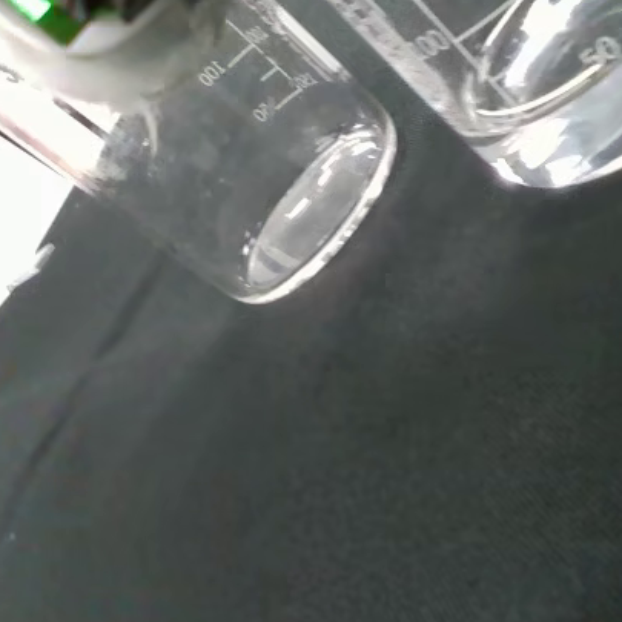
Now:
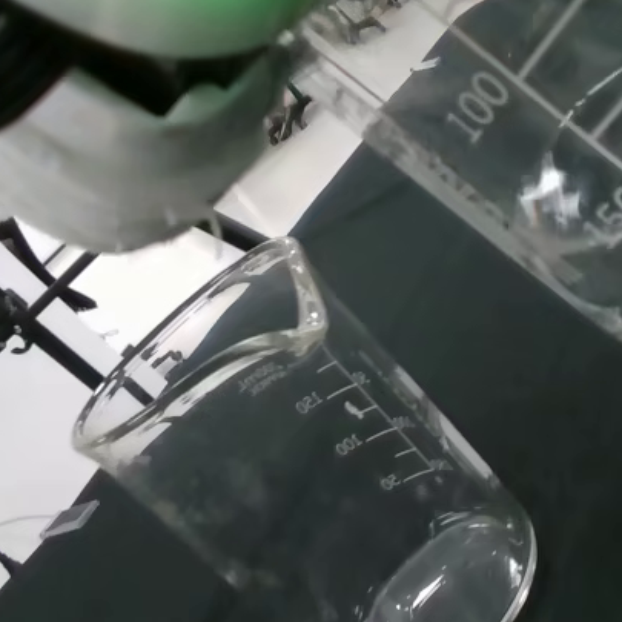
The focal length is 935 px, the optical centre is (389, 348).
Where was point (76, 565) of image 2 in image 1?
[35, 298]
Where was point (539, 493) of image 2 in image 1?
[406, 95]
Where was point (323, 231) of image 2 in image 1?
out of view
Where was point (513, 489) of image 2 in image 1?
[385, 101]
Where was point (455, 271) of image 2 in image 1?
out of view
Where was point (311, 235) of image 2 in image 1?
out of view
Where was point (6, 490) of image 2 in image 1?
hidden
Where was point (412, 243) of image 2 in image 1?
out of view
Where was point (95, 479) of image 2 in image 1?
[53, 229]
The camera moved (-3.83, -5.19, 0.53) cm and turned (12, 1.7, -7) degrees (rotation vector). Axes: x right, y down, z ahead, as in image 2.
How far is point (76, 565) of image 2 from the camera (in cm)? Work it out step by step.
Match in image 1: (35, 298)
Lens distortion: small
Without the rotation = (35, 298) rotated by (-12, -1.7, 7) degrees = (-2, 450)
Disparity in y = 450 − 565 = -115 px
Pixels from centre = 450 − 348 = 102 px
Depth = (focal length × move down − pixels from centre × move ahead) / disparity = (935 × (-5.19) − 102 × 0.53) / (-115) = (-4852.65 − 54.06) / (-115) = -4906.71 / (-115) = 42.7 cm
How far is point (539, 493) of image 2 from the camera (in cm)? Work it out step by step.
Match in image 1: (406, 95)
Lens distortion: small
Without the rotation = (406, 95) rotated by (-12, -1.7, 7) degrees = (396, 298)
Disparity in y = 298 − 493 = -195 px
Pixels from centre = 298 − 348 = -50 px
Depth = (focal length × move down − pixels from centre × move ahead) / disparity = (935 × (-5.19) − (-50) × 0.53) / (-195) = (-4852.65 − (-26.5)) / (-195) = -4826.15 / (-195) = 24.7 cm
